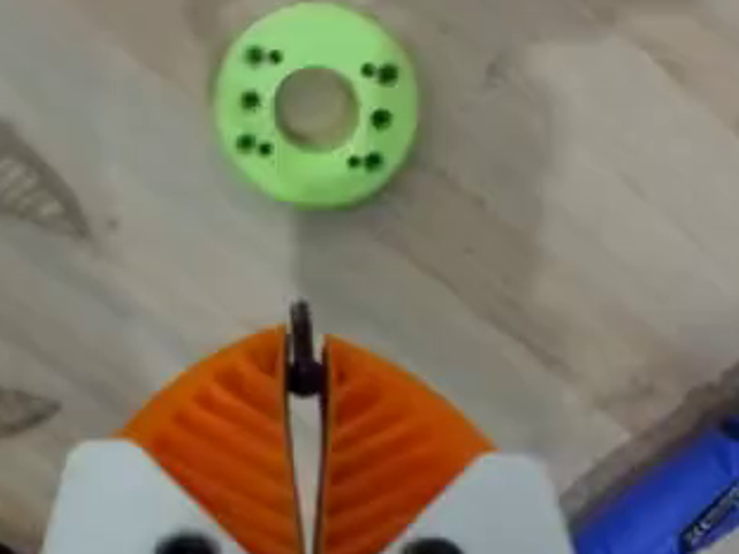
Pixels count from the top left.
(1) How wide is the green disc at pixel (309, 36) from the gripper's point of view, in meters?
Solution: About 0.09 meters across.
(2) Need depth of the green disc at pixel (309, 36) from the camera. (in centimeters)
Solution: I'd say 37 centimeters.
